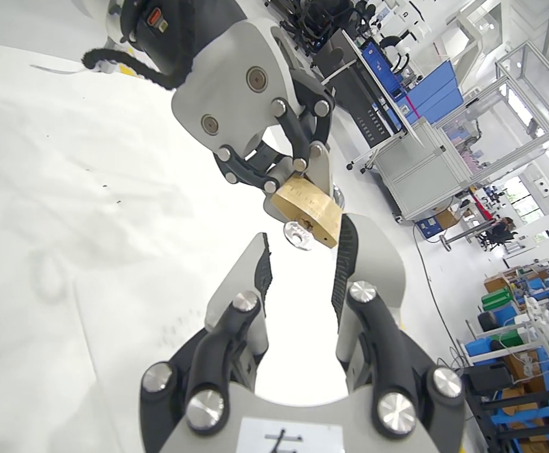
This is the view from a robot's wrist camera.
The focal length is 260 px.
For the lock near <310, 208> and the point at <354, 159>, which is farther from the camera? The point at <354, 159>.
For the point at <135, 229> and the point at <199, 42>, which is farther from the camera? The point at <135, 229>.
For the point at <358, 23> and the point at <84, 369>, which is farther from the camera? The point at <358, 23>.
